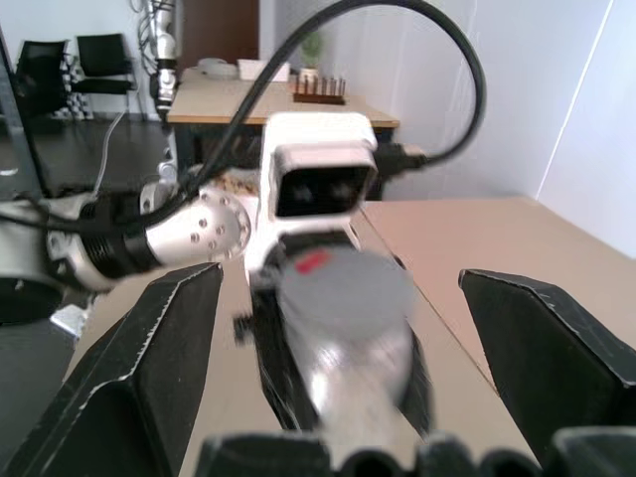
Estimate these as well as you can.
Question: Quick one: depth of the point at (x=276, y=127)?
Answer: Maybe 6.4 in.

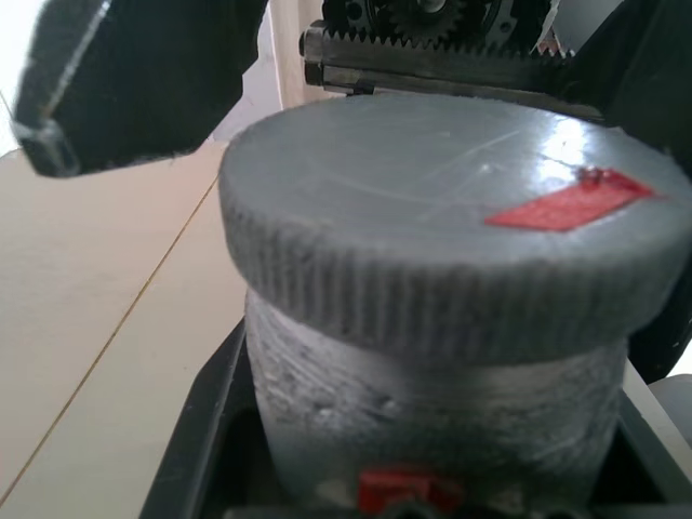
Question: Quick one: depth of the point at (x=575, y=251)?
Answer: Maybe 1.9 in.

